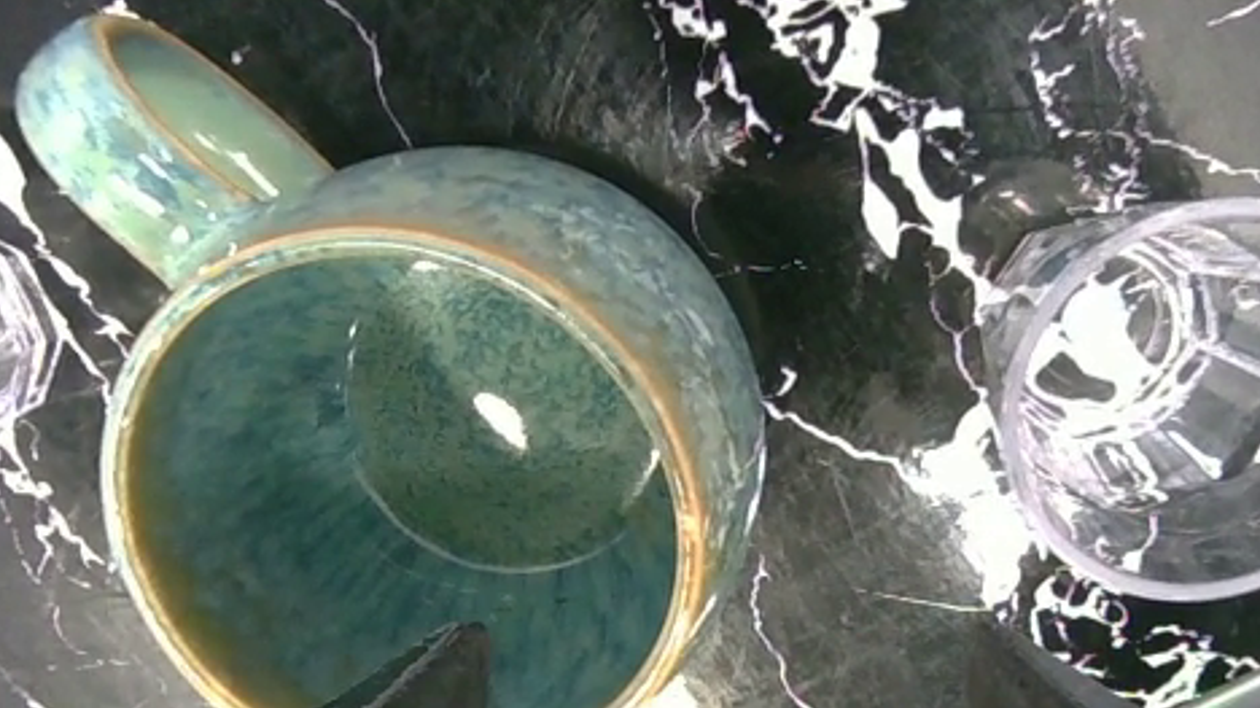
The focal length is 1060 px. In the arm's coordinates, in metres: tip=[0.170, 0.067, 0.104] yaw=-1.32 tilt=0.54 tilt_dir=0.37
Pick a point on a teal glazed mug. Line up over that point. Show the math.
Teal glazed mug: pixel (437, 388)
Going straight down, the gripper lands at: (737, 582)
Error right in the image ~ -0.068 m
Error up in the image ~ 0.020 m
Image right, in the arm's axes = (cos(yaw), sin(yaw)) = (cos(-1.32), sin(-1.32)) = (0.248, -0.969)
Image up, in the arm's axes = (-sin(yaw), cos(yaw)) = (0.969, 0.248)
Move = error right * image right + error up * image up = -0.068 * (0.248, -0.969) + 0.020 * (0.969, 0.248) = (0.003, 0.071) m
New position = tip + move = (0.170, 0.067) + (0.003, 0.071) = (0.173, 0.138) m
Length of the move = sqrt(0.003**2 + 0.071**2) = 0.071 m
Lined up before moving (within 0.02 m)? 0.071 >= 0.02, so no
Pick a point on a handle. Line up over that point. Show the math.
Handle: pixel (144, 133)
Going straight down, the gripper lands at: (737, 582)
Error right in the image ~ -0.087 m
Error up in the image ~ 0.071 m
Image right, in the arm's axes = (cos(yaw), sin(yaw)) = (cos(-1.32), sin(-1.32)) = (0.248, -0.969)
Image up, in the arm's axes = (-sin(yaw), cos(yaw)) = (0.969, 0.248)
Move = error right * image right + error up * image up = -0.087 * (0.248, -0.969) + 0.071 * (0.969, 0.248) = (0.047, 0.102) m
New position = tip + move = (0.170, 0.067) + (0.047, 0.102) = (0.217, 0.169) m
Length of the move = sqrt(0.047**2 + 0.102**2) = 0.112 m
Lined up before moving (within 0.02 m)? 0.112 >= 0.02, so no
